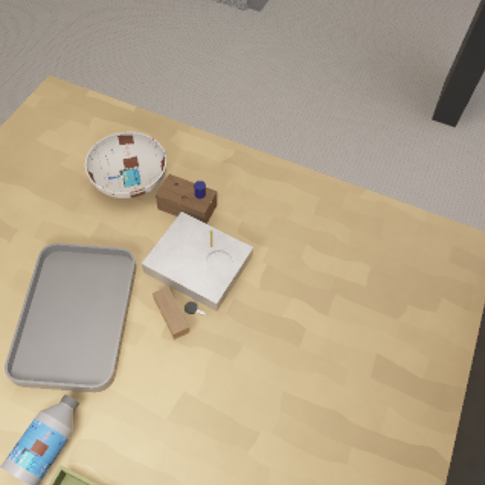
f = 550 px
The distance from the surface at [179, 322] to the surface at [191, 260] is 131 millimetres.
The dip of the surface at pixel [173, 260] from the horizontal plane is 0°.
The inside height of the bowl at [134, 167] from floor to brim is 48 millimetres.
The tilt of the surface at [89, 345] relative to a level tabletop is 0°.
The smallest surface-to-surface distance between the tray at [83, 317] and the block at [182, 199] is 128 millimetres.
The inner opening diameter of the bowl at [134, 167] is 167 millimetres.
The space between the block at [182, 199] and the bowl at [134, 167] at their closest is 11 millimetres.
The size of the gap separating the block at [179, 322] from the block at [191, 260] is 11 millimetres.
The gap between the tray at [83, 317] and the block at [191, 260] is 15 millimetres.
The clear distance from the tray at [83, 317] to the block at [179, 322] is 45 millimetres.
